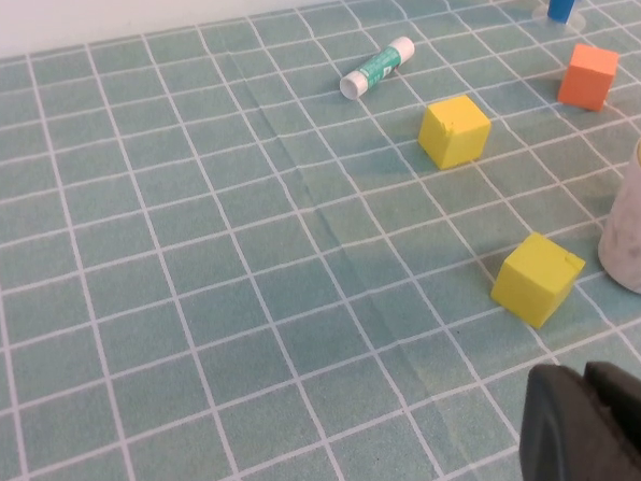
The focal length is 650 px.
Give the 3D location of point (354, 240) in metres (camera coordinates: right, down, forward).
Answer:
(0.023, 0.000, 0.433)

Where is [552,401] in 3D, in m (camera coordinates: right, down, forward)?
(0.036, 0.025, 0.102)

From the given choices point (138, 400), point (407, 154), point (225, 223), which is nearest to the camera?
point (138, 400)

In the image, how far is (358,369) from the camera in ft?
1.212

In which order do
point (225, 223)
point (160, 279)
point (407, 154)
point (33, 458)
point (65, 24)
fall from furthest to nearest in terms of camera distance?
point (65, 24), point (407, 154), point (225, 223), point (160, 279), point (33, 458)

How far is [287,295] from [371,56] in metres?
0.272

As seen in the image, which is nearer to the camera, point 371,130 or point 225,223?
point 225,223

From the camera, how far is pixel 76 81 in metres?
0.535

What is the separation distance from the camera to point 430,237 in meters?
0.439

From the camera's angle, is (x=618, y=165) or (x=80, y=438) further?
(x=618, y=165)

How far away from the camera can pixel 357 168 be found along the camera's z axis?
1.577 ft

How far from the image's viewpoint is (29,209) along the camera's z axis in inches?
17.39

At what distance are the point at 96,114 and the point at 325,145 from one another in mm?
177

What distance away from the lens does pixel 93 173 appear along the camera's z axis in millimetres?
466

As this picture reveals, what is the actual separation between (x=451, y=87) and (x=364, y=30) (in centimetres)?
10.8

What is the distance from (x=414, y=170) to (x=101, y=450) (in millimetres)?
281

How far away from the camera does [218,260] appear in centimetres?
41.8

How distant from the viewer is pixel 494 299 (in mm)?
405

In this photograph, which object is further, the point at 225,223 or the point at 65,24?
the point at 65,24

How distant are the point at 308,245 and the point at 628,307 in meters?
0.204

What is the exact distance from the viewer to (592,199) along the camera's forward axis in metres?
0.469

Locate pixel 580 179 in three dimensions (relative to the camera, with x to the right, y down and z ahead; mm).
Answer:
(192, -45, 484)

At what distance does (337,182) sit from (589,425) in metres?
0.386
